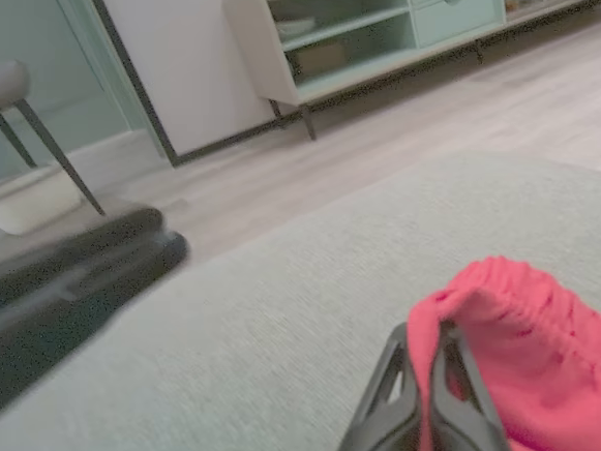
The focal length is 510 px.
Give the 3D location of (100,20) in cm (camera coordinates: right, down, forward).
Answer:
(-62.7, -65.7, 193.1)

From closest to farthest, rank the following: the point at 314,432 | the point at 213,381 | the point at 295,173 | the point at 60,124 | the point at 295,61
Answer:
1. the point at 314,432
2. the point at 213,381
3. the point at 295,173
4. the point at 295,61
5. the point at 60,124

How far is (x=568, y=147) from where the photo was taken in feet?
4.167

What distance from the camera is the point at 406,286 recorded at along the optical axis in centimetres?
30.4

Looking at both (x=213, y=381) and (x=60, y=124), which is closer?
(x=213, y=381)

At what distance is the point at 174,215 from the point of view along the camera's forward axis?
5.673ft

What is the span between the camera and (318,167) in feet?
5.650

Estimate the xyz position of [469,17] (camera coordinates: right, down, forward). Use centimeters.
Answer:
(67.1, -83.6, 206.3)

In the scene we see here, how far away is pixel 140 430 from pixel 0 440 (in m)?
0.113

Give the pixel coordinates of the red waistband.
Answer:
(512,296)

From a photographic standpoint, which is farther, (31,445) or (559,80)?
(559,80)

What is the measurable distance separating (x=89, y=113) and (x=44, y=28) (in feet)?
1.335

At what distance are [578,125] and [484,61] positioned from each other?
1020 millimetres

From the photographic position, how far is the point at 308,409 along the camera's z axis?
0.242 meters

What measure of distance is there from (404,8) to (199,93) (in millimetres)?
831

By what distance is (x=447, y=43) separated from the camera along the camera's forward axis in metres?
2.032

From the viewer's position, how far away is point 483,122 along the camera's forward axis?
1630 millimetres

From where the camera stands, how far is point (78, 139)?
2.996m
